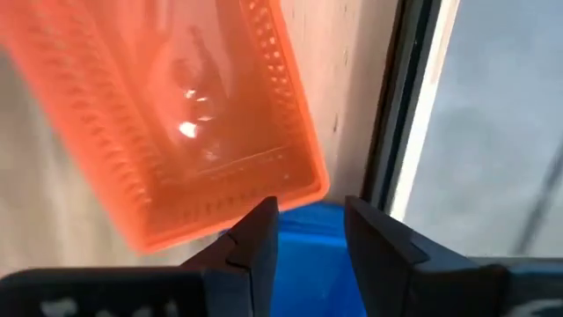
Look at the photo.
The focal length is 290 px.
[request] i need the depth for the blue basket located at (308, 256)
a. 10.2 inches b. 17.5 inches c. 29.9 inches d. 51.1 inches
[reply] a
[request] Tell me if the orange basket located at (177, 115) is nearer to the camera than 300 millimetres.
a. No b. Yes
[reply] b
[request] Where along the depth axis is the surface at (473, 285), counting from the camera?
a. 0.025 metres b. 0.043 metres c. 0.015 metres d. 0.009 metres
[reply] b
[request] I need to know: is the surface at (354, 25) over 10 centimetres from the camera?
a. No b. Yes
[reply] b
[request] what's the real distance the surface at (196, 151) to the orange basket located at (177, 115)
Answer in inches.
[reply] 1.1 inches
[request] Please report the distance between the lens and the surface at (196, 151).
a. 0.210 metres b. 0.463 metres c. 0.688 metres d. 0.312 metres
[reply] a
